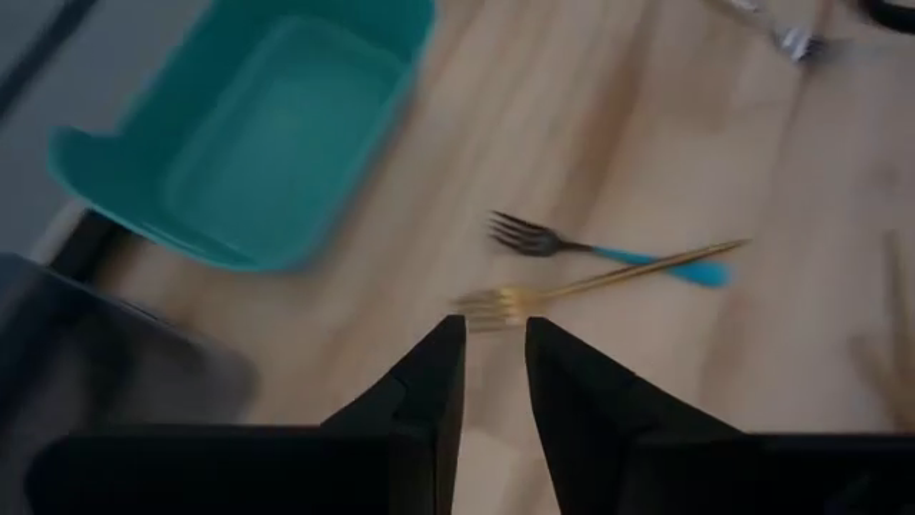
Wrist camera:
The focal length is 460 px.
**How far is the gold fork near (601, 281) displaced sideways from the gripper fingers? No need to be exact.**
Right: 9 centimeters.

**Tell me the distance from the viewpoint to the gold fork near (601, 281). No need to be exact.**
32 centimeters.

